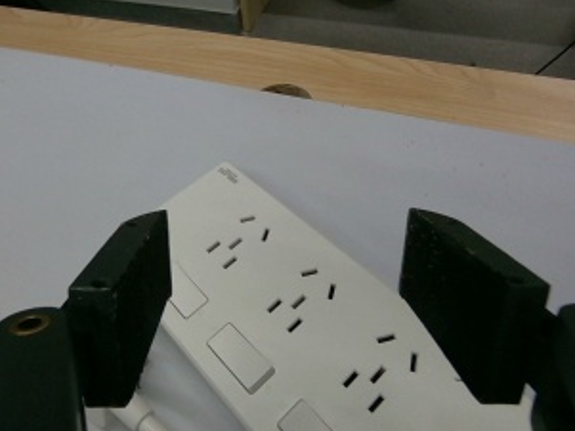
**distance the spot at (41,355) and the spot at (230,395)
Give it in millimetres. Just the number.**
121

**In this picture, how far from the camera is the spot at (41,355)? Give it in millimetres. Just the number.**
58

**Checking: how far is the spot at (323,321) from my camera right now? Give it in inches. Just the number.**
7.2

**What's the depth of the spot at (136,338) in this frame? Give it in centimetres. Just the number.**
7.7

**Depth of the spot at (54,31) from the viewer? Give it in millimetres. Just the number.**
414

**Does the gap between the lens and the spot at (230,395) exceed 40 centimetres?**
Nope.

